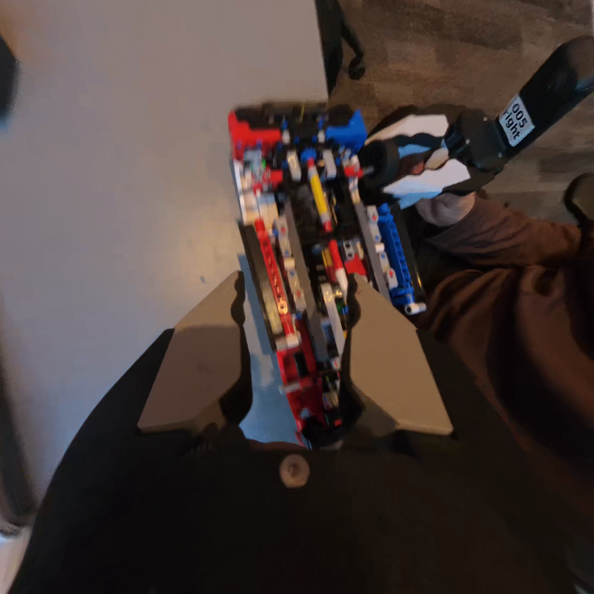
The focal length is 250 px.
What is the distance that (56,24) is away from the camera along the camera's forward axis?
20.4 cm

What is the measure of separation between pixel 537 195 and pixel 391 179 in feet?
5.55

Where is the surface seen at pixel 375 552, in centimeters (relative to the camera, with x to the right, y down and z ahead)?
(1.3, 4.1, 4.0)

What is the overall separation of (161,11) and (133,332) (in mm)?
290

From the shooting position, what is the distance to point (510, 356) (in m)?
0.28

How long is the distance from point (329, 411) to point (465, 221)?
336 millimetres

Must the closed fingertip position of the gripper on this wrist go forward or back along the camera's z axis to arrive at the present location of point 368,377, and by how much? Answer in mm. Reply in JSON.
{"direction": "back", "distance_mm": 79}

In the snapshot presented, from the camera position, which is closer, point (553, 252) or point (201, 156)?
point (201, 156)

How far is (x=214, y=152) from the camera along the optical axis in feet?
0.78

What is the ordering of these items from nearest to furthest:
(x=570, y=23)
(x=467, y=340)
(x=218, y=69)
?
1. (x=218, y=69)
2. (x=467, y=340)
3. (x=570, y=23)

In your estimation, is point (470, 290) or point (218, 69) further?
point (470, 290)

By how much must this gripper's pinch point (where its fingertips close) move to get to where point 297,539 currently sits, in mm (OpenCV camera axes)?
(0, 55, -111)

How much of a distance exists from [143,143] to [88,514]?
26.5cm

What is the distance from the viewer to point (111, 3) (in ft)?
0.70

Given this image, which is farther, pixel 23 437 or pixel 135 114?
pixel 135 114

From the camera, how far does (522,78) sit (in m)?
1.36

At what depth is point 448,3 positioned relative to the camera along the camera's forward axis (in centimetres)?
122.9

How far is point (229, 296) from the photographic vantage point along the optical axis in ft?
0.35

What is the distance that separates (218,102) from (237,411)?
0.924 ft

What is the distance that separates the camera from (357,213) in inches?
8.04

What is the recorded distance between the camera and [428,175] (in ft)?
0.81

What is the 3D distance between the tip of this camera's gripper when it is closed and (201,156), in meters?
0.17

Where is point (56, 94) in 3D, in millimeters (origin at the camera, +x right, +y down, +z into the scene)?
(-196, -165, 203)

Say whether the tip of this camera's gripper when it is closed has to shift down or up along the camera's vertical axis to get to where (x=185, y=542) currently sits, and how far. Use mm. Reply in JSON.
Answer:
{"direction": "down", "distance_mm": 56}

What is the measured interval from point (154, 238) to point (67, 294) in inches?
3.15

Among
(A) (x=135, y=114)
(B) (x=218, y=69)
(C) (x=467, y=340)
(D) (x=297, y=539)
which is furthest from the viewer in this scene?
(C) (x=467, y=340)

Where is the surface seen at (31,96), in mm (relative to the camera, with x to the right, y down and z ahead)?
(-211, -160, 198)
